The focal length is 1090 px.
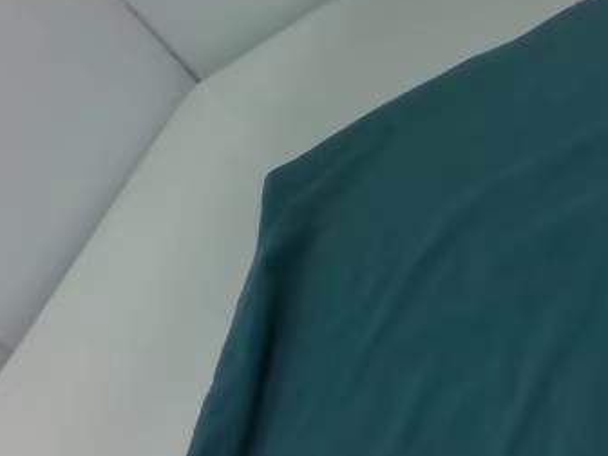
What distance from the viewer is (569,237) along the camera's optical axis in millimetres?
485

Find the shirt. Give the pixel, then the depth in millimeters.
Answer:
(578, 319), 439 millimeters

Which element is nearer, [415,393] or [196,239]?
[415,393]

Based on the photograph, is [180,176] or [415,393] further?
[180,176]

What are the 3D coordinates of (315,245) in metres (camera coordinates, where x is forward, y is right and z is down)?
(0.672, 0.007, 0.011)

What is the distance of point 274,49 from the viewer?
1.09 metres

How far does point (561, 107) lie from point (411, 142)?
0.13m

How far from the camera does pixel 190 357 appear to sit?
26.97 inches

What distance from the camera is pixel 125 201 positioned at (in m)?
1.06

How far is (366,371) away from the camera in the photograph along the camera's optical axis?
0.52 m

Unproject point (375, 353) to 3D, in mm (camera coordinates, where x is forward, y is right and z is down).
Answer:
(529, 35, 61)

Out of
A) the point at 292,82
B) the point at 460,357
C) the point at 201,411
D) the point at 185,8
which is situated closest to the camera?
the point at 460,357

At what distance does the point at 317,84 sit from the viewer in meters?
0.91

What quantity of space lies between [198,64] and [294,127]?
14.23 inches

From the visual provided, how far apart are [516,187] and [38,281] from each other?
59.7 cm

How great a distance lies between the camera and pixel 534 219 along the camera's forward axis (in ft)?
1.69

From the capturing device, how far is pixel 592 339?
423mm

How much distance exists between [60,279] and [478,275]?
615mm
